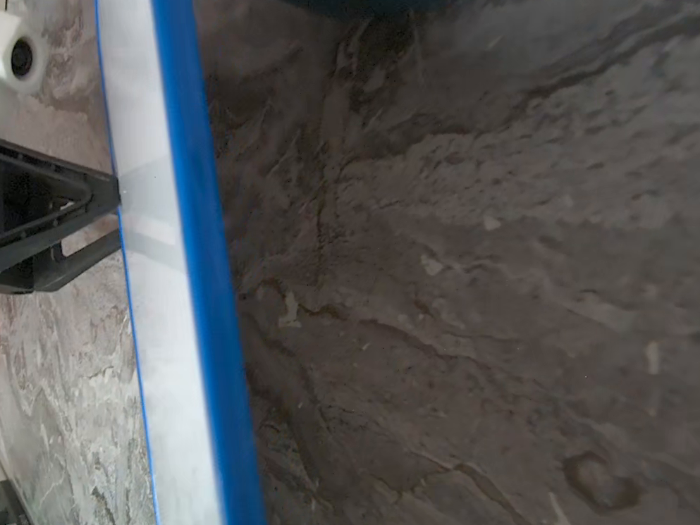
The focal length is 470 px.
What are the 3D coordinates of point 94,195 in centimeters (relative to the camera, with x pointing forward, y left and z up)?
(21.4, 12.5, 3.1)

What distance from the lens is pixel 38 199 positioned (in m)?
0.210

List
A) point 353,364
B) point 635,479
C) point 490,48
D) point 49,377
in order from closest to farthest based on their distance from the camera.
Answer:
1. point 635,479
2. point 490,48
3. point 353,364
4. point 49,377

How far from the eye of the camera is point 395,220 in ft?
0.504

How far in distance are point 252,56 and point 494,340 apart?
0.144 m

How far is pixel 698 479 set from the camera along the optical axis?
10.8 centimetres

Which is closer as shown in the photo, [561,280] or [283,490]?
[561,280]

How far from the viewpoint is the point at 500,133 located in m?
0.135

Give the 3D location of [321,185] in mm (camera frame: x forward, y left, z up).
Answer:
(174, 12, 25)

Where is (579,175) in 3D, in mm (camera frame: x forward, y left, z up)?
(124, -50, 18)

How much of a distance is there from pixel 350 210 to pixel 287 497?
10.6 centimetres

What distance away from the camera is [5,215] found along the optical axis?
7.81 inches

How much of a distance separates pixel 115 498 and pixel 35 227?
0.179 meters

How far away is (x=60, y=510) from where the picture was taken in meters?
0.346

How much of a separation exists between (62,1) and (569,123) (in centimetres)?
39.9

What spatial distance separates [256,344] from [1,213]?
0.135 meters

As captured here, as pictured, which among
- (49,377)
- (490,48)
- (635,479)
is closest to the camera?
(635,479)

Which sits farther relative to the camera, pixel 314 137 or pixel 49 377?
pixel 49 377

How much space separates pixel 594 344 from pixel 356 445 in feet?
0.254

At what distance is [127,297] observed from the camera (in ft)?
0.895

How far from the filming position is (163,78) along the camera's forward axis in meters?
0.078

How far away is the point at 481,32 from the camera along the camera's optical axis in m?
0.140

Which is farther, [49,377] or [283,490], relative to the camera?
[49,377]
